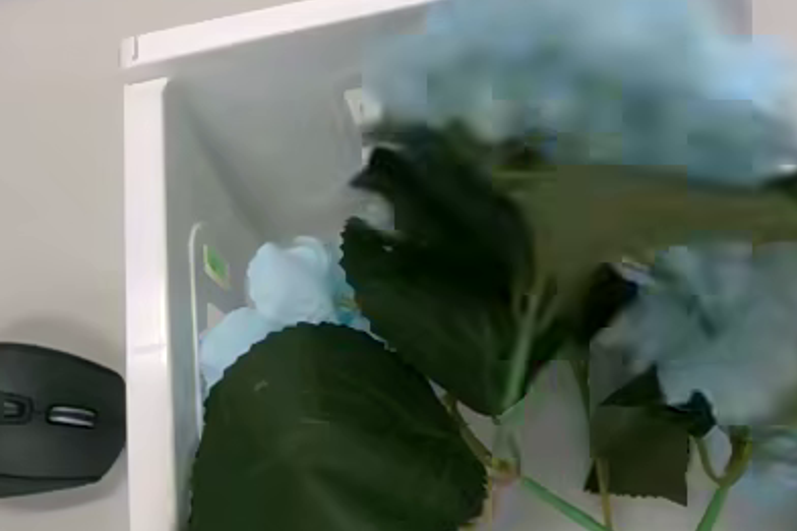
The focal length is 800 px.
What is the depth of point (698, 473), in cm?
34.4
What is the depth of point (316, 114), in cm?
34.4
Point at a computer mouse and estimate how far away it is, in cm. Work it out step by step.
Pixel: (45, 418)
Edges: (48, 348), (48, 491)
Apparent span = 491 - 348 = 143 px
Physical span ≈ 6.5 cm
Distance = focal length × physical span / apparent span = 800 × 6.5 / 143 = 36.4 cm
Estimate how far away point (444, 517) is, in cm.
22.3
